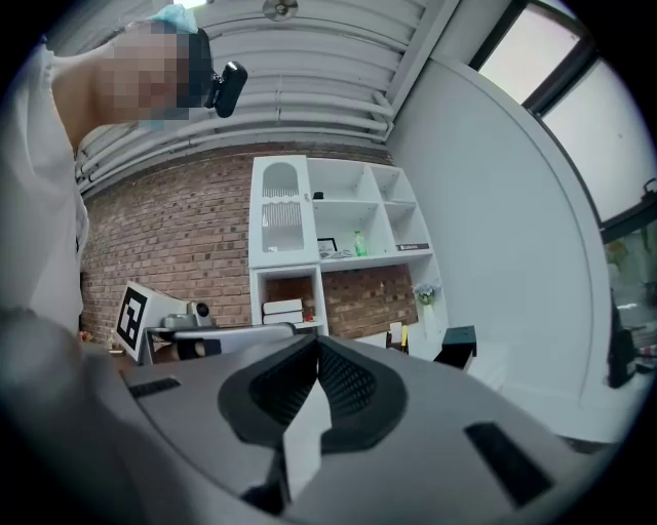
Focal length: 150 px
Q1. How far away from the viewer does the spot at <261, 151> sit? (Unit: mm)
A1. About 1178 mm from the camera.

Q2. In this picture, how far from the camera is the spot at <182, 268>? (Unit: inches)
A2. It's about 33 in away.

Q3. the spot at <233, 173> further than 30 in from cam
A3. yep

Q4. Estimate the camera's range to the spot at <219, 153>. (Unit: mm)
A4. Its depth is about 1115 mm.

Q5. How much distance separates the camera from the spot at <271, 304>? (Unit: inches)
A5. 25 in, roughly.

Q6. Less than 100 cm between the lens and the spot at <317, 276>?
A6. yep

